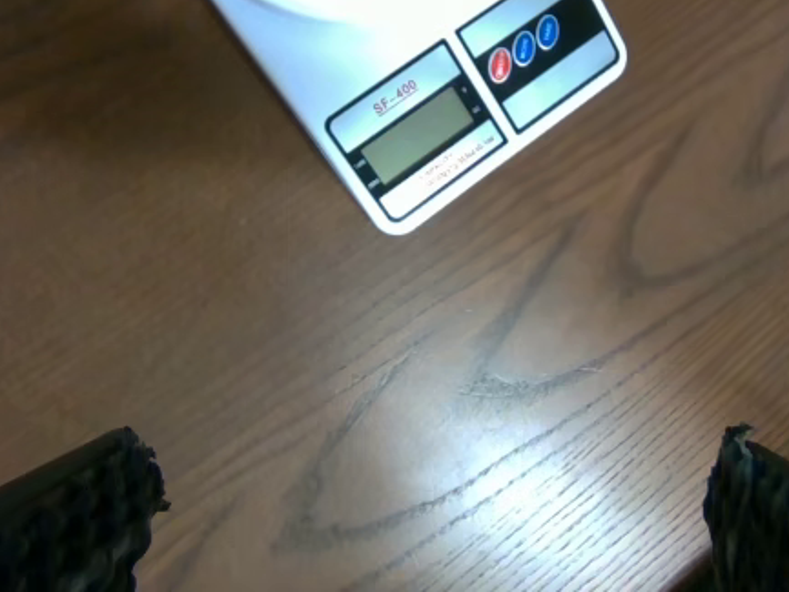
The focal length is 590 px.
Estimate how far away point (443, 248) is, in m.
0.29
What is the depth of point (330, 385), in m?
0.28
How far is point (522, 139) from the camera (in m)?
0.28
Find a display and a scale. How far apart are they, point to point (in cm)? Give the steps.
Display: pixel (423, 130), depth ≈ 26.8 cm
Scale: pixel (430, 44), depth ≈ 26.4 cm
Gap in the image plane ≈ 3.8 cm
Depth gap = 26.8 − 26.4 = 0.4 cm
Straight-line distance = √(gap in the image plane² + depth gap²) = √(3.8² + 0.4²) = 3.8 cm
